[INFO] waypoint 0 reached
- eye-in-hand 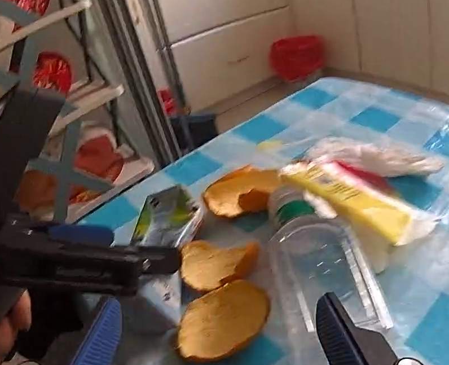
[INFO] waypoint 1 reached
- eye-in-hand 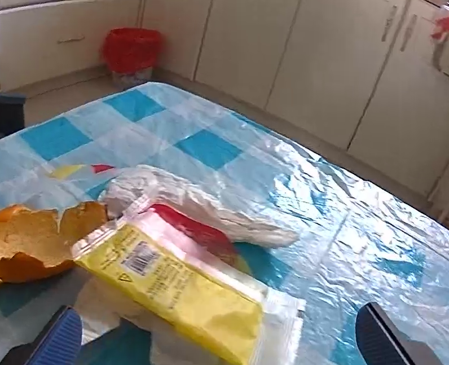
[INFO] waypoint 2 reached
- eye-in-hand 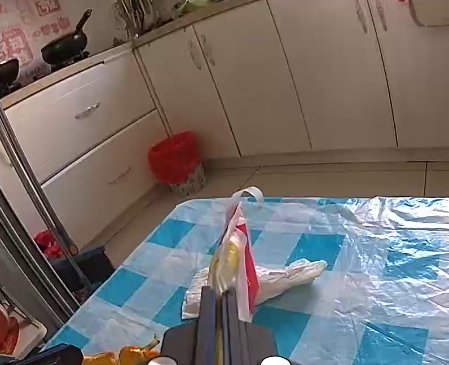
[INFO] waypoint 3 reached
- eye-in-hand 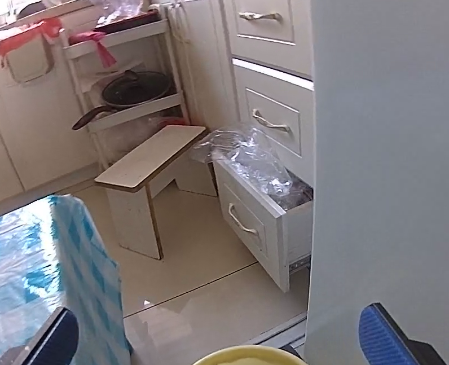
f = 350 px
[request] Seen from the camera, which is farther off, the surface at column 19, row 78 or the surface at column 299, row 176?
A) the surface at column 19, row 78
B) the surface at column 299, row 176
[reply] A
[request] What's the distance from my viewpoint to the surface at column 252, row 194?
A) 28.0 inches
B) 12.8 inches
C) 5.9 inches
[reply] A
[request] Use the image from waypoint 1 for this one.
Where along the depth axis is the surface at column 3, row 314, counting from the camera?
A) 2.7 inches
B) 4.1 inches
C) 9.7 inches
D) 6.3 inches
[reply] D
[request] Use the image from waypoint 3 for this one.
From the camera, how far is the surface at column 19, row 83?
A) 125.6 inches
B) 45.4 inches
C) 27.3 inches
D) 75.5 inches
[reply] B
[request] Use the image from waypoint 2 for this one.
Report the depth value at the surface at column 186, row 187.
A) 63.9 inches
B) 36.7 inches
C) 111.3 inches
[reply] A
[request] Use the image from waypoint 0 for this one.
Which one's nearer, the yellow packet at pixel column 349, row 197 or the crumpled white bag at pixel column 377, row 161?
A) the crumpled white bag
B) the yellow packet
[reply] B
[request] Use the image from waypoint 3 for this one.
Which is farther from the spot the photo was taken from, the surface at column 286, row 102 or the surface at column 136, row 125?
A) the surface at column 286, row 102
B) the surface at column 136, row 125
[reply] B
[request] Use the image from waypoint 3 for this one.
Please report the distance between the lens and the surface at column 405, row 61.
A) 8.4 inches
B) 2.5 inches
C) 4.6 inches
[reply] A
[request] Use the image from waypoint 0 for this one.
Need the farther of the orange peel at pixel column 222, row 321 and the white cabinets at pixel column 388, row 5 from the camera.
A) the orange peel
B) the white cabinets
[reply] B
